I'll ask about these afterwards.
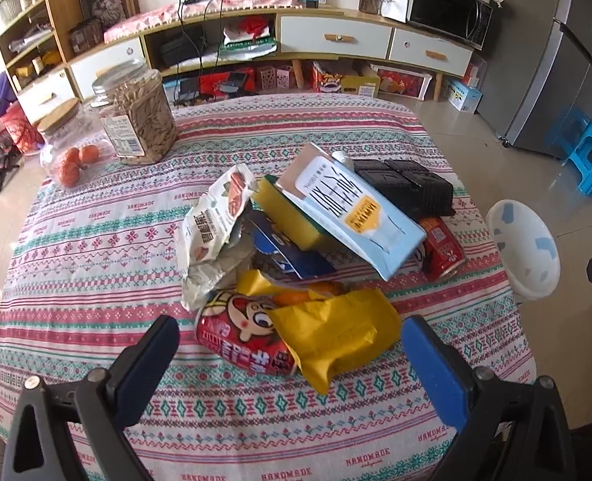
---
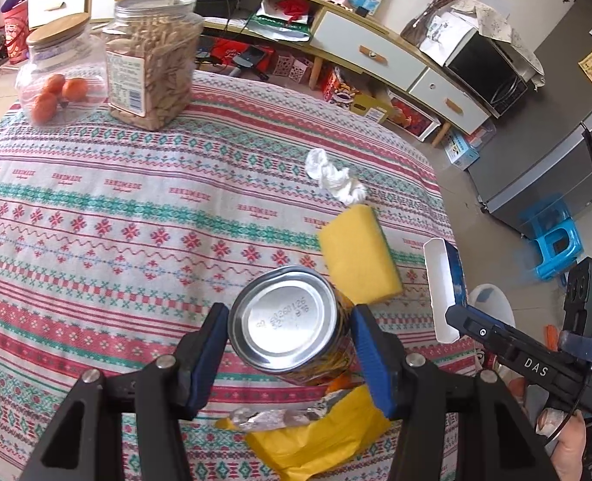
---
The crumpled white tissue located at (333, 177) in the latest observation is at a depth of 282mm.
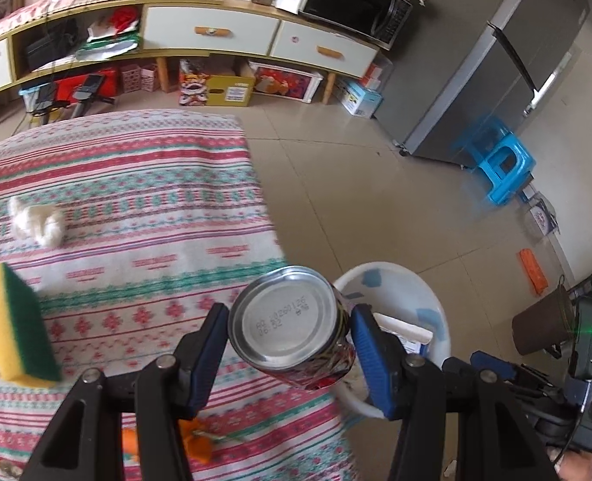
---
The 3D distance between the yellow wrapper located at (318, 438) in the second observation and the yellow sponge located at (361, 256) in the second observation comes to 147mm.
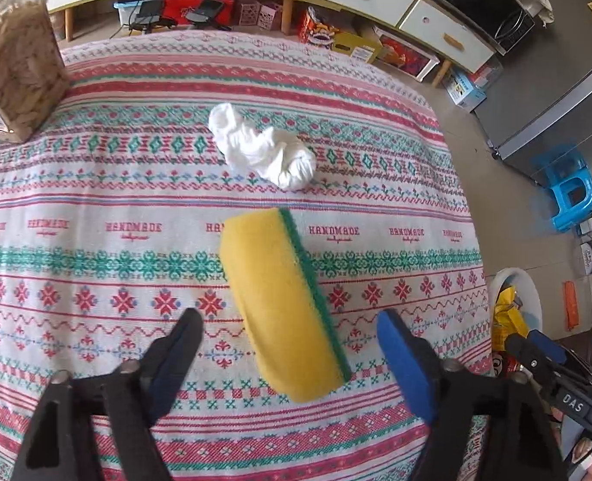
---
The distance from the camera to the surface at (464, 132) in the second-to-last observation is 1092mm.
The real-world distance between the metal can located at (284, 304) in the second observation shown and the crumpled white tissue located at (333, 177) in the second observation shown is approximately 199mm.
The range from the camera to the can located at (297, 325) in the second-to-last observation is 108mm.
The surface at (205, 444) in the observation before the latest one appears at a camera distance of 131mm.
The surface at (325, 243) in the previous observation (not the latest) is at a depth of 704mm.
